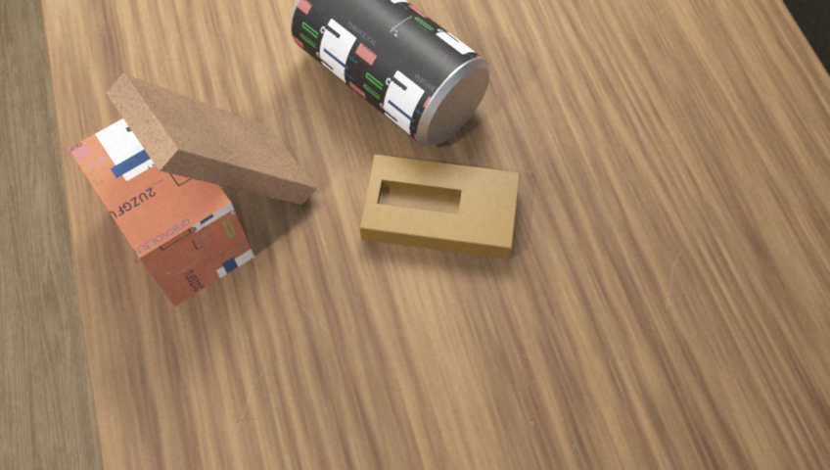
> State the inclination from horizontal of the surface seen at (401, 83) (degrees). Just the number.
45
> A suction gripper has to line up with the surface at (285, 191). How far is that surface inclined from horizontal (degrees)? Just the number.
90
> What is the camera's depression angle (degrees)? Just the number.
64
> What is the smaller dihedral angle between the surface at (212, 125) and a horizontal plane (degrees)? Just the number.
59
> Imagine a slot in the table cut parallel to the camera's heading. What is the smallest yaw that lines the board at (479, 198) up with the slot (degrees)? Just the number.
81
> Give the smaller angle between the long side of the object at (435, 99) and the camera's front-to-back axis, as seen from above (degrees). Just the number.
46
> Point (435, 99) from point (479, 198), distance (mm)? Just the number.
67
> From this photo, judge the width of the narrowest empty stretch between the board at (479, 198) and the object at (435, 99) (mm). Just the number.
10
